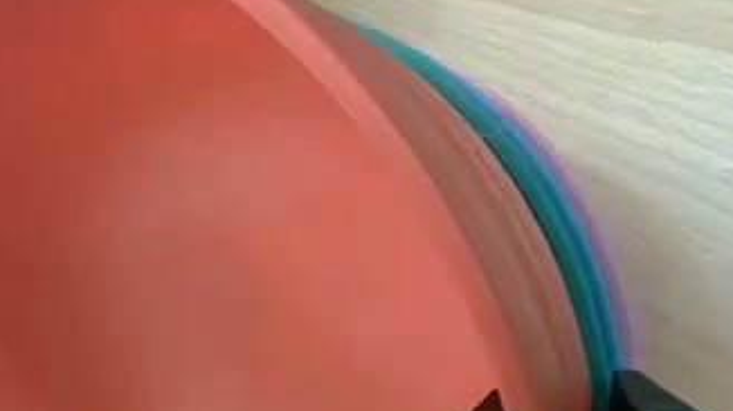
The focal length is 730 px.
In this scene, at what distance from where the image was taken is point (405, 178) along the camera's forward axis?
0.246ft

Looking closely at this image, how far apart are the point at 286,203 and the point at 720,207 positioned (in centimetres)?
10.5

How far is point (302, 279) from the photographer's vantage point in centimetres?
15.5

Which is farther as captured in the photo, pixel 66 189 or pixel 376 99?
pixel 66 189

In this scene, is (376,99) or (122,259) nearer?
(376,99)

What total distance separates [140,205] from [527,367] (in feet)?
0.354

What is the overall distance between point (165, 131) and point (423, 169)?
8.9 cm

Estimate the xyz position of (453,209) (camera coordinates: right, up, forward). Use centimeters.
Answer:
(0.9, 0.0, 7.5)

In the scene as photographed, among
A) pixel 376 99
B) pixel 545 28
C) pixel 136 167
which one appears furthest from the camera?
pixel 545 28

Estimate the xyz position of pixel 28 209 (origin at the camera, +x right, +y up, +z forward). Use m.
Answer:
(-0.066, -0.002, 0.161)

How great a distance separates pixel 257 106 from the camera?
0.465ft

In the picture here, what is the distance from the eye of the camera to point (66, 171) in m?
0.157

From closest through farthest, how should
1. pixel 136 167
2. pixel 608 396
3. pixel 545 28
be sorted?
1. pixel 608 396
2. pixel 136 167
3. pixel 545 28

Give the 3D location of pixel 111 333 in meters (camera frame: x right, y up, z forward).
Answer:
(-0.054, -0.028, 0.169)

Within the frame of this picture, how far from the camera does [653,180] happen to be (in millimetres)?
182

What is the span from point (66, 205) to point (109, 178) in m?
0.011

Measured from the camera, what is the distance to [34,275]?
0.166 meters

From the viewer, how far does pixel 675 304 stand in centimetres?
17.4

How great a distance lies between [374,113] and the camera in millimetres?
76

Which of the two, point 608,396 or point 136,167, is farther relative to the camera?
point 136,167

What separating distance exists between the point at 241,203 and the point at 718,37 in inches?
4.85

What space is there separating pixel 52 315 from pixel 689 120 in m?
0.156

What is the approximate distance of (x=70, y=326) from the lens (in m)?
0.169
